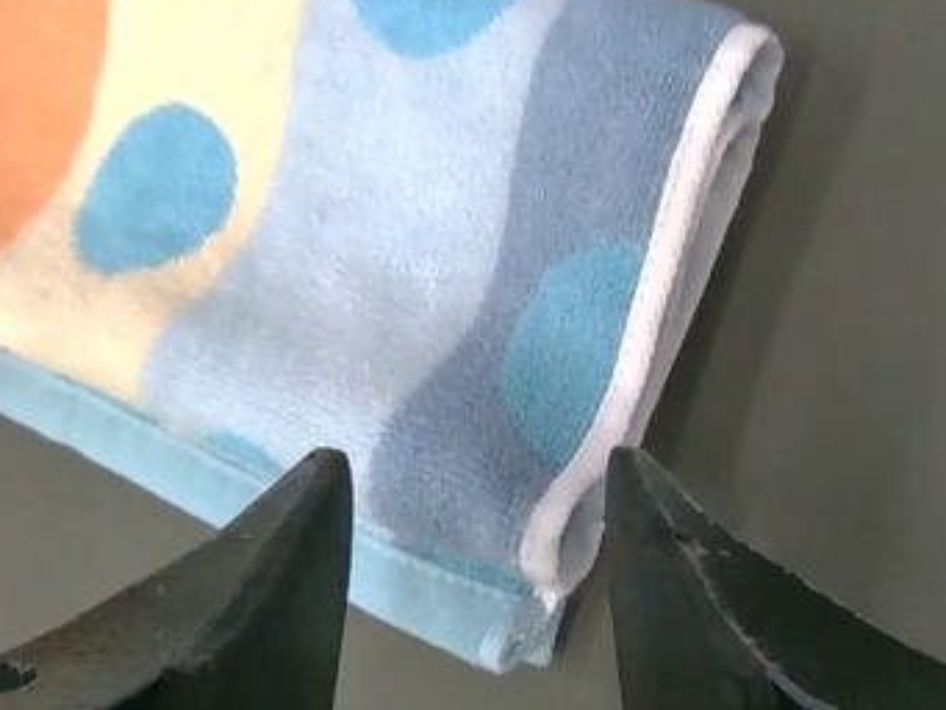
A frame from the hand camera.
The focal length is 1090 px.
gripper axis vs the towel at (223, 189): inside 50 mm? Answer in JSON. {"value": false}
In this picture, how far from the camera is the towel at (223, 189), in mm? Answer in JSON. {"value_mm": 251}
